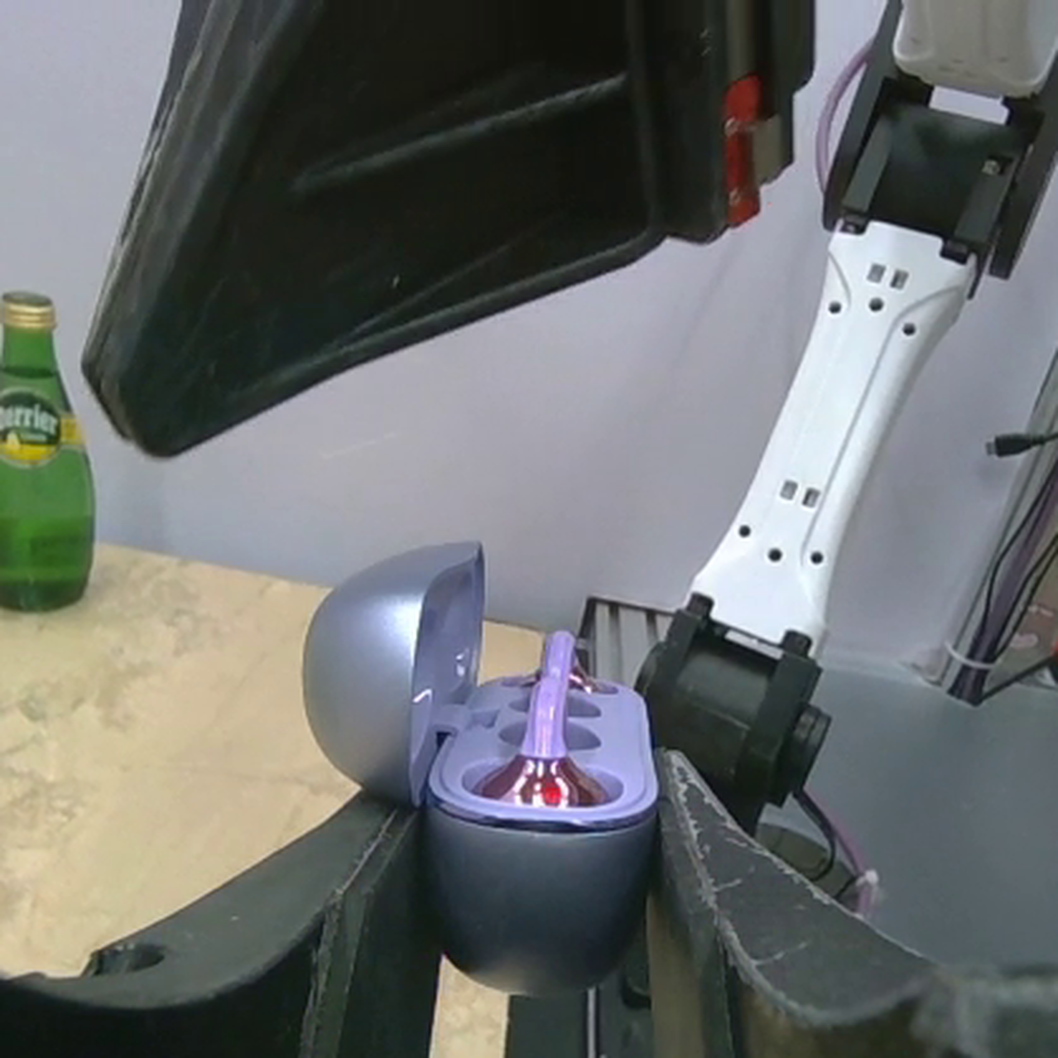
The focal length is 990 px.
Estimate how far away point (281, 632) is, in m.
0.651
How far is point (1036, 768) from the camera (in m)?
0.703
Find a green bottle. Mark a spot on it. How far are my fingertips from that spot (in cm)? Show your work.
Where the fingertips would meet: pixel (547, 776), depth ≈ 14.8 cm
Green bottle: pixel (34, 511), depth ≈ 57.4 cm
Forward = object depth - fingertip depth = 57.4 - 14.8 = 42.6 cm
Right of the fingertips ≈ -32.6 cm
Down from the fingertips ≈ -8.5 cm
Distance = √(forward² + right² + down²) = √(42.6² + (-32.6)² + (-8.5)²) = 54.3 cm
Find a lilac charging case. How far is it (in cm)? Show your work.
Location: (539, 890)
Opposite edges: (382, 562), (621, 954)
Size in pixels = √((621 - 382)² + (954 - 562)²) = 459 px
Actual size ≈ 5.4 cm
Distance from the camera = focal length · actual size / size in pixels = 990 · 5.4 / 459 = 11.6 cm
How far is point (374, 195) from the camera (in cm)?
12.7
